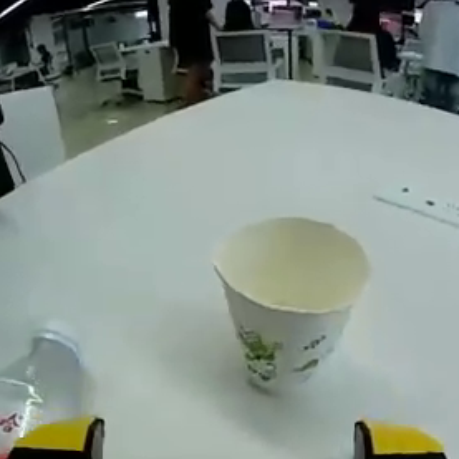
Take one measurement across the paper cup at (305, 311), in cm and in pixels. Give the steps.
Real size ≈ 7.6 cm
Edge pixels: (277, 219), (321, 363)
Size in pixels = √((321 - 277)² + (363 - 219)²) = 151 px
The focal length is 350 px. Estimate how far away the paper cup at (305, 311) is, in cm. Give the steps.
Depth = focal length · real size / size in pixels = 350 · 7.6 / 151 = 17.6 cm
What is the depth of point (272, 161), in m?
0.434
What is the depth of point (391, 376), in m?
0.189
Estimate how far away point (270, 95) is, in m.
0.750
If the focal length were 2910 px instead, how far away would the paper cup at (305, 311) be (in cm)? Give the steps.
Depth = focal length · real size / size in pixels = 2910 · 7.6 / 151 = 146.5 cm
